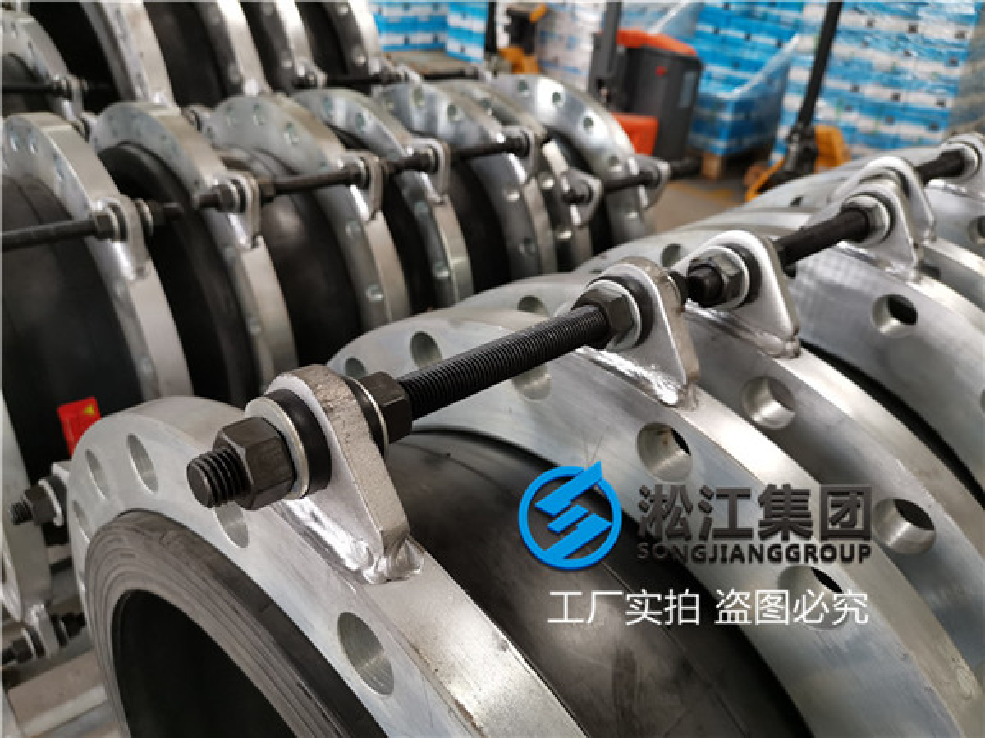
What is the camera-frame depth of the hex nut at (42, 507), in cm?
64.3
